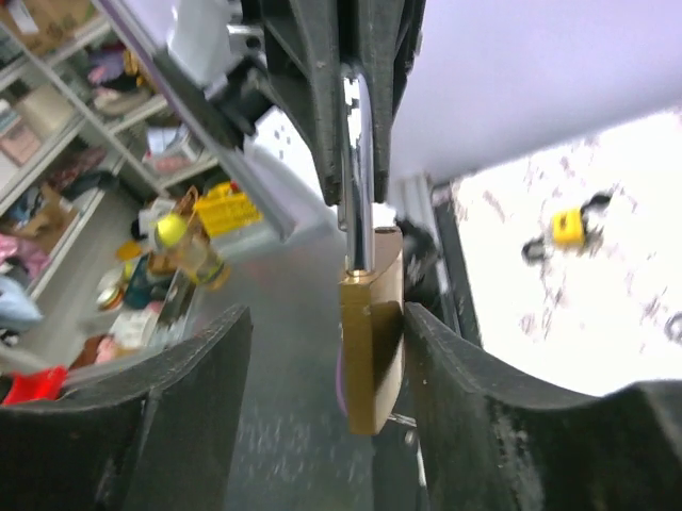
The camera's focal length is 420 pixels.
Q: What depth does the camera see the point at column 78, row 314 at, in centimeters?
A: 223.0 cm
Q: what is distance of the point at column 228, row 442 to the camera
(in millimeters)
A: 116 mm
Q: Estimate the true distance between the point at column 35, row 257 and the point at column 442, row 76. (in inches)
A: 72.9 in
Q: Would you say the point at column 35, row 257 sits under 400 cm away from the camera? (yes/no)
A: yes
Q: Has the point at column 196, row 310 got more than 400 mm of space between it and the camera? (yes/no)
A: yes
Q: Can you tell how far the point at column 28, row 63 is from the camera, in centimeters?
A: 204.5 cm
